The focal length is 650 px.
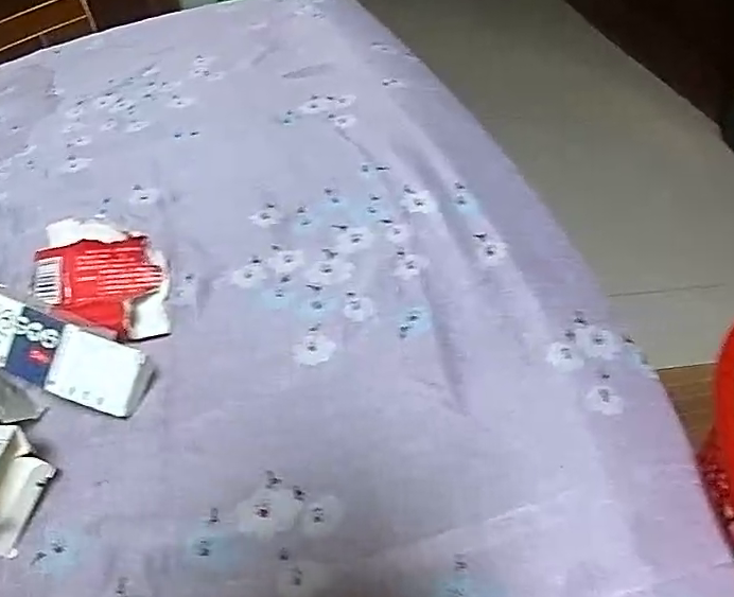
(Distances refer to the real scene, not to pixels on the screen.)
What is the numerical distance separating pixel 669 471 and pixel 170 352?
25.1 centimetres

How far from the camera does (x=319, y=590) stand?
232 mm

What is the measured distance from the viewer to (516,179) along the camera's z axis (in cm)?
42.2

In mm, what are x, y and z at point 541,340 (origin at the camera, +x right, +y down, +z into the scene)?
(87, 17, 317)

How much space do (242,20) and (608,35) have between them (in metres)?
2.46

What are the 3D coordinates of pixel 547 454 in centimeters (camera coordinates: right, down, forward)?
(8.1, 6.2, 27.2)

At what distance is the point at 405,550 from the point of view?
9.58 inches

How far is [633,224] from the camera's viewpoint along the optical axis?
5.382 ft

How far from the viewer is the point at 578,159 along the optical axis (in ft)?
6.07

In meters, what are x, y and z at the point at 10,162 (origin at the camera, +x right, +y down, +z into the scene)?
(-0.296, -0.136, 0.504)

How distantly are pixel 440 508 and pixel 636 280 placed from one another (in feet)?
4.55

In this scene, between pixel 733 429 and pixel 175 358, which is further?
pixel 175 358

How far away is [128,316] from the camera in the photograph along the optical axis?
13.33 inches

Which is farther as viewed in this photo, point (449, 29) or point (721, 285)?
point (449, 29)

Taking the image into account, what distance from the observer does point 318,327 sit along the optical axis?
332 millimetres

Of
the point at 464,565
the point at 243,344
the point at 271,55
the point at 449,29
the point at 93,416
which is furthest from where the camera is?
the point at 449,29

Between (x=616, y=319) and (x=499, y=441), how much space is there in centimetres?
10.8

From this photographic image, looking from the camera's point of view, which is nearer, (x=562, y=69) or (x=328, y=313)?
(x=328, y=313)

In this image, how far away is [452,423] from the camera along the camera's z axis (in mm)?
287

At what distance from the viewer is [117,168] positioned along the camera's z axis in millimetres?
470

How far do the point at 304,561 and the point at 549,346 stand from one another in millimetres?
159

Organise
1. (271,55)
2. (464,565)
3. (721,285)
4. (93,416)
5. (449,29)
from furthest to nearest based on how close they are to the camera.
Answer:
1. (449,29)
2. (721,285)
3. (271,55)
4. (93,416)
5. (464,565)

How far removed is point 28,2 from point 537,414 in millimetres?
1100
